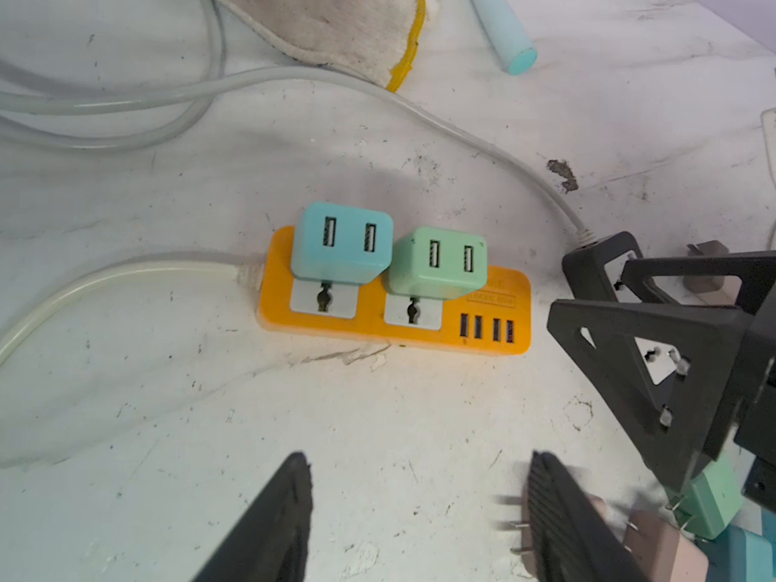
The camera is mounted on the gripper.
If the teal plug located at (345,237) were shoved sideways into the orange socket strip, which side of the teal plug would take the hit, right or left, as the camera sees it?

right

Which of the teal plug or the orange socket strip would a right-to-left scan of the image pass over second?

the teal plug

